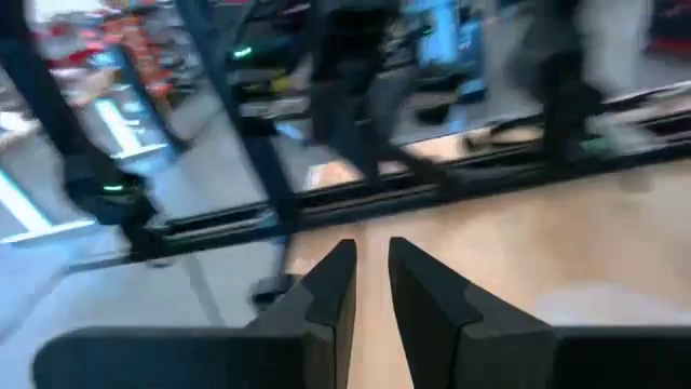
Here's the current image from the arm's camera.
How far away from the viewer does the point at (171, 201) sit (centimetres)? 235.8 cm
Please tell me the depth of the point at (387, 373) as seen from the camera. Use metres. 0.286 m
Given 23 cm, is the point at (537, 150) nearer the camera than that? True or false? false
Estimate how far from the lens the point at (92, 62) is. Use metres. 2.748 m
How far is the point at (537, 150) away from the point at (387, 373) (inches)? 12.8 in
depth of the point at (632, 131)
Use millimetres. 418 mm
